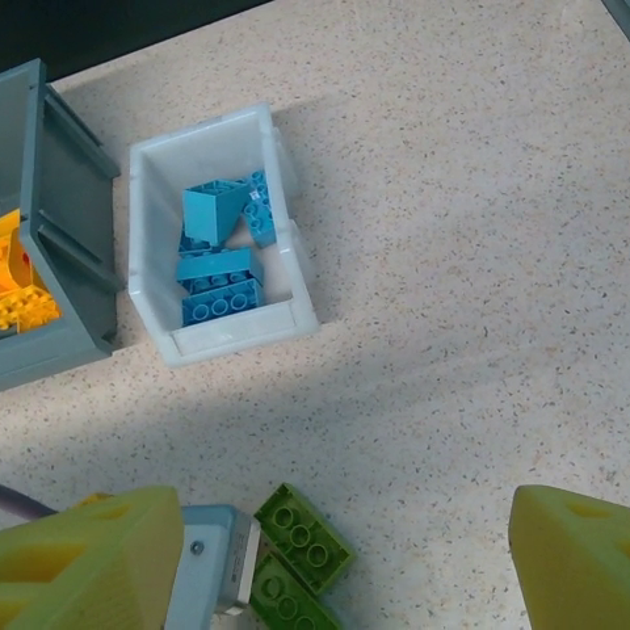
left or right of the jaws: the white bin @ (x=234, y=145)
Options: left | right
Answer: left
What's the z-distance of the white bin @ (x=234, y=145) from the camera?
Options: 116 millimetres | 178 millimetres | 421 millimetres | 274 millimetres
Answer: 421 millimetres
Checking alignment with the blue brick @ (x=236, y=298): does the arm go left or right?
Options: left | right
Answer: left
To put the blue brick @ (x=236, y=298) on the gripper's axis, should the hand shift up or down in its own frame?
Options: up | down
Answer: down
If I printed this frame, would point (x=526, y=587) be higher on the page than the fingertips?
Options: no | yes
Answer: no
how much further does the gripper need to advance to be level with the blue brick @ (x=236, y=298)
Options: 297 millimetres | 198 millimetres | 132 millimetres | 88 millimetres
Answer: 297 millimetres
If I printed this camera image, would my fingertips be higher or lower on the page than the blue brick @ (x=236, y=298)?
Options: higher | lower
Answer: lower
